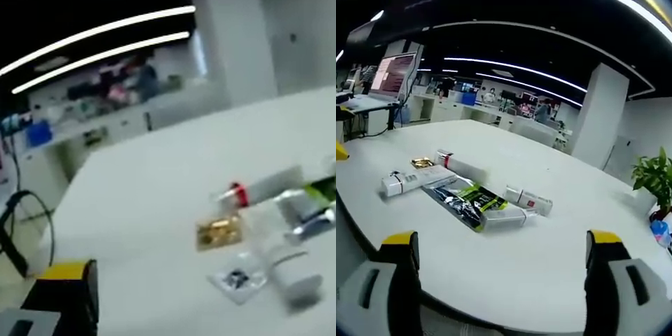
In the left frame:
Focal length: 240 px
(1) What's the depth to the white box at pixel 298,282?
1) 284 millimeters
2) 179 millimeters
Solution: 2
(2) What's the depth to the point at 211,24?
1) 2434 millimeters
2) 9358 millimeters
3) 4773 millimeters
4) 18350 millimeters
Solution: 1
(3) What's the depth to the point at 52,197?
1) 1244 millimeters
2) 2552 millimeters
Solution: 2
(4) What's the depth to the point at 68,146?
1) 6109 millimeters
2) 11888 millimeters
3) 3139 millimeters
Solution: 3
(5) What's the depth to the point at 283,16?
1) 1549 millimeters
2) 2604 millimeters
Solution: 2
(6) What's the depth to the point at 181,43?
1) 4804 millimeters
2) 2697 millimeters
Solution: 1
